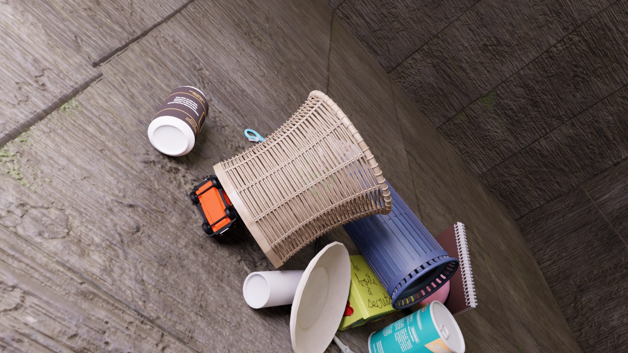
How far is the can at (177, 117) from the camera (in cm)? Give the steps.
Endpoints: (200, 90), (159, 151)
Real size: about 12.0 cm
Size in the image = sqrt((200 - 159)^2 + (151 - 90)^2) = 73 px
Focal length: about 450 px
Depth = focal length * real size / size in the image = 450 * 12.0 / 73 = 74.0 cm
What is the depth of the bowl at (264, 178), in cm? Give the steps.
Endpoints: (232, 182), (293, 149)
Real size: about 12.7 cm
Size in the image = sqrt((293 - 232)^2 + (182 - 149)^2) = 69 px
Depth = focal length * real size / size in the image = 450 * 12.7 / 69 = 82.8 cm
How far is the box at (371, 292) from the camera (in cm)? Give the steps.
Endpoints: (358, 254), (358, 326)
Real size: about 14.2 cm
Size in the image = 326 - 254 = 72 px
Depth = focal length * real size / size in the image = 450 * 14.2 / 72 = 88.8 cm
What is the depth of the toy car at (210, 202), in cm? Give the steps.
Endpoints: (199, 183), (225, 231)
Real size: about 8.4 cm
Size in the image = sqrt((225 - 199)^2 + (231 - 183)^2) = 55 px
Depth = focal length * real size / size in the image = 450 * 8.4 / 55 = 68.7 cm
